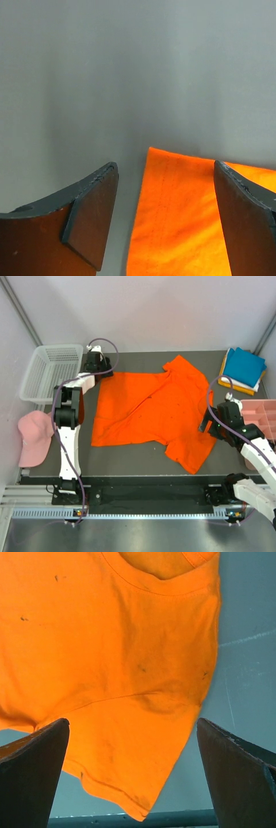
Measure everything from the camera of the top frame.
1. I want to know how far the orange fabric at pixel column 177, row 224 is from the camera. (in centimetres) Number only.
15
